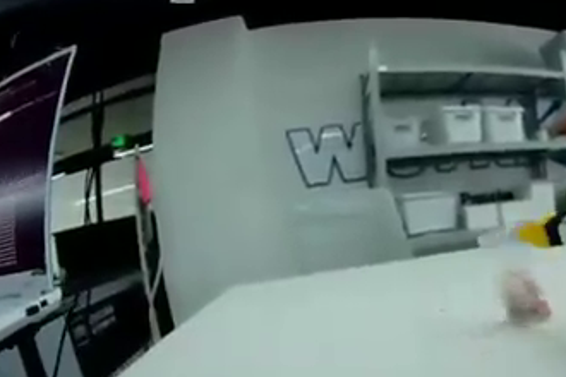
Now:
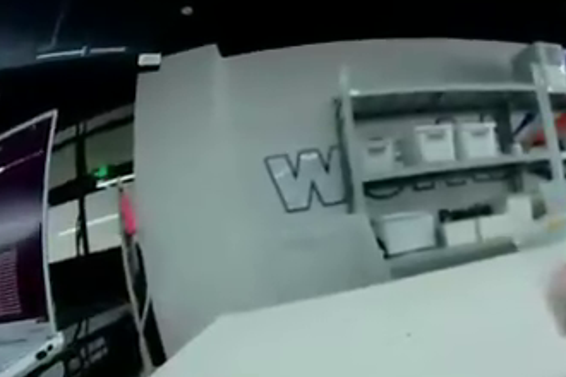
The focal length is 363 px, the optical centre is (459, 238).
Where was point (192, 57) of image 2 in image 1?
[217, 27]
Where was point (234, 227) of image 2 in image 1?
[251, 198]
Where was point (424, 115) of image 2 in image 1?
[451, 96]
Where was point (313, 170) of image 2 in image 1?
[335, 145]
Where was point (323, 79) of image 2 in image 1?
[350, 55]
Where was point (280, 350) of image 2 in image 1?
[299, 321]
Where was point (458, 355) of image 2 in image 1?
[498, 333]
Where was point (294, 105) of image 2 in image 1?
[319, 79]
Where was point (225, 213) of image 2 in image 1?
[243, 184]
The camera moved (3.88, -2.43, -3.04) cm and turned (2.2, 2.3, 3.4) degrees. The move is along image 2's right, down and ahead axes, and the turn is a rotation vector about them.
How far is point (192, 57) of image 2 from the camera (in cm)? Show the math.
Match in image 1: (217, 27)
Lens distortion: too large to triangulate
Depth by eye ≈ 205.7 cm
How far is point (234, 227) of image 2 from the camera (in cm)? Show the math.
Match in image 1: (251, 198)
Lens distortion: too large to triangulate
Depth by eye ≈ 220.8 cm
